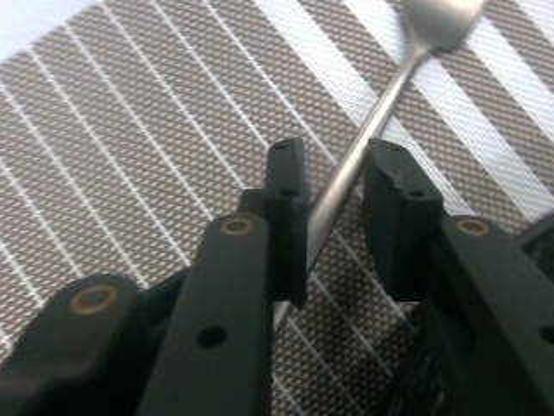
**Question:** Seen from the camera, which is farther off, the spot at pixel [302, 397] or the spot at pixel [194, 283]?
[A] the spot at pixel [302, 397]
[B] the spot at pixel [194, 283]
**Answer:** A

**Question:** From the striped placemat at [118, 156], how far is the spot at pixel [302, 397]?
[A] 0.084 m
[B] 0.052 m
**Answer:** A

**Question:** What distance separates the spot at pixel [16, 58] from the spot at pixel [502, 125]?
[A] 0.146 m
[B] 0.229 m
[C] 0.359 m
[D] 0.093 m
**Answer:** A

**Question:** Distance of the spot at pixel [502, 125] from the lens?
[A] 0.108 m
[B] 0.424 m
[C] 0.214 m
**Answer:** A

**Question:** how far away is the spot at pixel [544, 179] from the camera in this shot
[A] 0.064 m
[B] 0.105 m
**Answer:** B

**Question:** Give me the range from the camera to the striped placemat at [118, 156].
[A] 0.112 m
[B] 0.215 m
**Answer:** A

